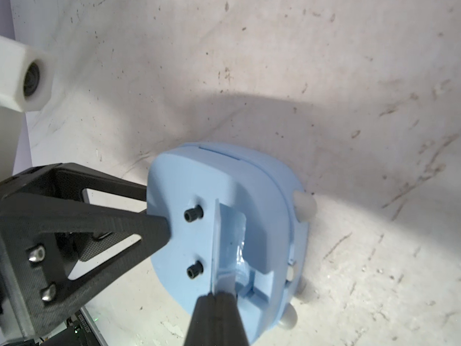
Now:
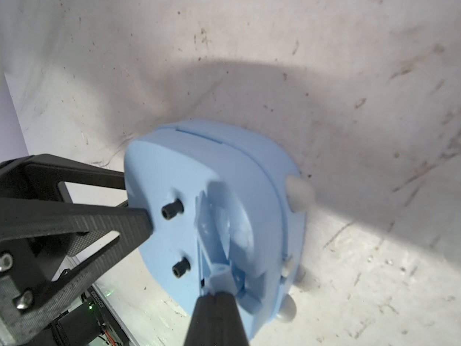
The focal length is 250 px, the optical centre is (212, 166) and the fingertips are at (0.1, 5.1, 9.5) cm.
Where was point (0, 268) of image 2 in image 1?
[34, 258]
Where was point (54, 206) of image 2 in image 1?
[87, 206]
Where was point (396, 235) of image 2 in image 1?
[385, 246]
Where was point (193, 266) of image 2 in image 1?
[206, 268]
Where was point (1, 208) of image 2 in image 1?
[43, 204]
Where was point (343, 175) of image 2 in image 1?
[341, 193]
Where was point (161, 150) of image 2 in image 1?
[187, 162]
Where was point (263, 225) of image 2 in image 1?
[276, 228]
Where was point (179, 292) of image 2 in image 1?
[190, 298]
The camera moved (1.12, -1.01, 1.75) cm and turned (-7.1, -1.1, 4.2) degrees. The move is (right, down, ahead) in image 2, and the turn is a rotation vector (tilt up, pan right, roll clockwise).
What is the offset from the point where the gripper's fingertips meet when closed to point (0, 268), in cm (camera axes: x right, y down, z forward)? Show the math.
Same point in image 1: (34, 258)
Lens distortion: small
Without the rotation = (34, 258) rotated by (7.1, 1.1, -4.2) degrees = (54, 235)
Parallax in x = 54 - 0 = 54 px
Pixels from centre = 54 - 212 = -158 px
Depth = (focal length · move right - pixels from centre · move ahead) / parallax = (250 · 1.12 - (-158) · 1.75) / 54 = (280 - (-276.5)) / 54 = 556.5 / 54 = 10.3 cm
Right of the camera ≈ -8.8 cm
Down from the camera ≈ 3.9 cm
From the fingertips = (right, down, depth) - fingertips = (-8.8, 3.9, 10.3) - (0.1, 5.1, 9.5) = (-8.9, -1.2, 0.8) cm
Between the fingers? no
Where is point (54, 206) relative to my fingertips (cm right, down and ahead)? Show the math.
Same point in image 1: (87, 206)
Lens distortion: small
Without the rotation = (87, 206) rotated by (7.1, 1.1, -4.2) degrees = (97, 183)
Parallax in x = 97 - 54 = 43 px
Pixels from centre = 97 - 212 = -115 px
Depth = (focal length · move right - pixels from centre · move ahead) / parallax = (250 · 1.12 - (-115) · 1.75) / 43 = (280 - (-201.25)) / 43 = 481.25 / 43 = 11.2 cm
Right of the camera = (x - centre x) · depth / focal length = (54 - 212) · 11.2 / 250 = -7.1 cm
Down from the camera = (y - centre y) · depth / focal length = (206 - 166) · 11.2 / 250 = 1.8 cm
From the fingertips = (right, down, depth) - fingertips = (-7.1, 1.8, 11.2) - (0.1, 5.1, 9.5) = (-7.2, -3.3, 1.7) cm
Between the fingers? no
